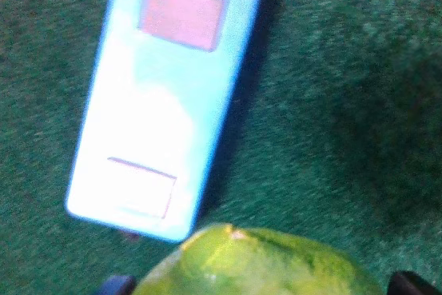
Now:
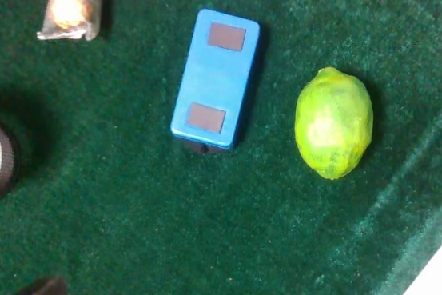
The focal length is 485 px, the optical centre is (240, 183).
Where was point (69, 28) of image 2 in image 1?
out of view
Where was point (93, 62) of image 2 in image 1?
out of view
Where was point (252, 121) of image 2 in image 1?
[235, 174]
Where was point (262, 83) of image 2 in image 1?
[257, 101]
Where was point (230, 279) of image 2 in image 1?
out of view
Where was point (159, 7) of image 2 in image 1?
out of view
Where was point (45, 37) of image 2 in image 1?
out of view
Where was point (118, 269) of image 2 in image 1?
out of view
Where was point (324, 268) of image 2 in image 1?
out of view
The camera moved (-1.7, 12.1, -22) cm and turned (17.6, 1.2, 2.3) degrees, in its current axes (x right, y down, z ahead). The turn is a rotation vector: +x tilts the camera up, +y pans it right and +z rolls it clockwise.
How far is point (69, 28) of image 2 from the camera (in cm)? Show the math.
Match in image 1: out of view, so can't triangulate
Depth: about 43.5 cm
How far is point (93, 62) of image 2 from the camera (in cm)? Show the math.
Match in image 1: out of view, so can't triangulate
Depth: about 44.9 cm
